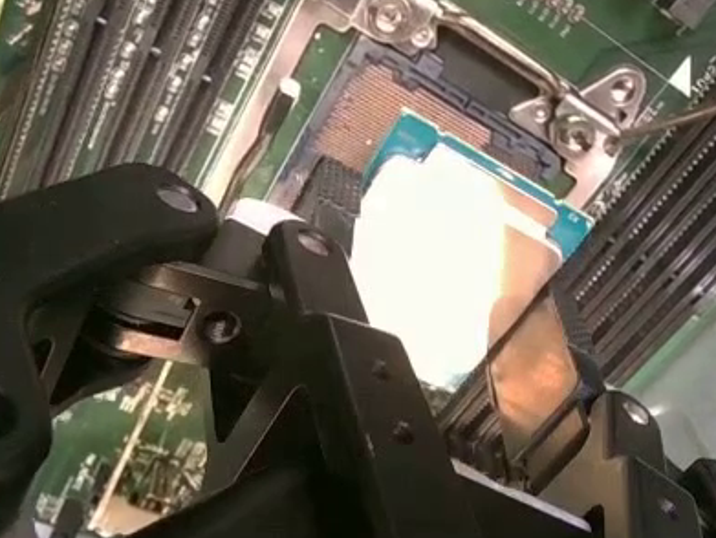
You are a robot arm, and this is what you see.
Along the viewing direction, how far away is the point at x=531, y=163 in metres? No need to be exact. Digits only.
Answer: 0.16
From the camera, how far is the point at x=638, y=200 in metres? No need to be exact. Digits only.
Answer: 0.16
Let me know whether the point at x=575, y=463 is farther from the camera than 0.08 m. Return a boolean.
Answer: True
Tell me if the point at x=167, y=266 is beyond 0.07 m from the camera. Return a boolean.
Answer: True
